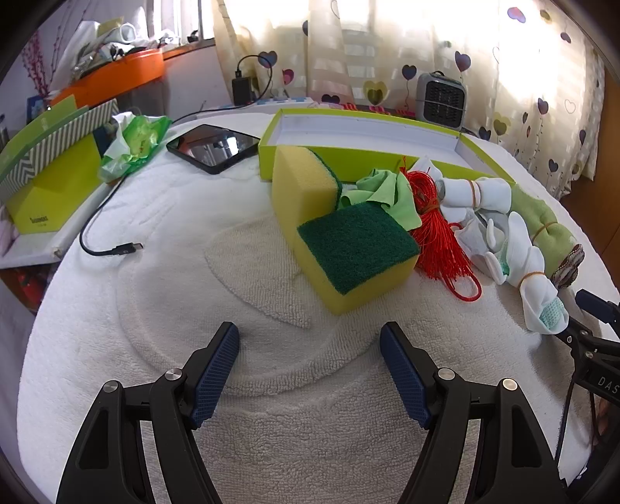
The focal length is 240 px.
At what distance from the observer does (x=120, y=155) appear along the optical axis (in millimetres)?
237

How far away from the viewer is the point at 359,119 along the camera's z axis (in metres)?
0.28

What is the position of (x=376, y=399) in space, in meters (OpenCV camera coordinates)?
(0.031, 0.063, 0.096)

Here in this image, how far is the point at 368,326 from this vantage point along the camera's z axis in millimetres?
121

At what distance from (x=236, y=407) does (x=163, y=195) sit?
213mm

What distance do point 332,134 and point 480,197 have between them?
0.683ft

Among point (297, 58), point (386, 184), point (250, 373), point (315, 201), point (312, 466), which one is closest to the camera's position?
point (312, 466)

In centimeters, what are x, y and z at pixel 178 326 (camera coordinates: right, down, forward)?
(-7.4, 3.6, 11.8)

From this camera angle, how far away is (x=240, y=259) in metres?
0.15

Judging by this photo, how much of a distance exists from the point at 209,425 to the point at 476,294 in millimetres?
173

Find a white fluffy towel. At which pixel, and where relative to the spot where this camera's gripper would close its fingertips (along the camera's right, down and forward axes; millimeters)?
(194, 294), offset (-69, -16, 1)

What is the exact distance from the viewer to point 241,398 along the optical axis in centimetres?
9.5

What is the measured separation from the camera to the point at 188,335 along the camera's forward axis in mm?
115

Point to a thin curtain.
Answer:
(524, 78)

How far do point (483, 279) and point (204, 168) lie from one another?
0.928 ft

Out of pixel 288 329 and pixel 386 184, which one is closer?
pixel 288 329

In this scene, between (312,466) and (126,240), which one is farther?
(126,240)

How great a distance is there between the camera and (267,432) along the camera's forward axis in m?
0.09

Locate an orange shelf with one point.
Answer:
(112, 79)

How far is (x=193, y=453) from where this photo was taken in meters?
0.04
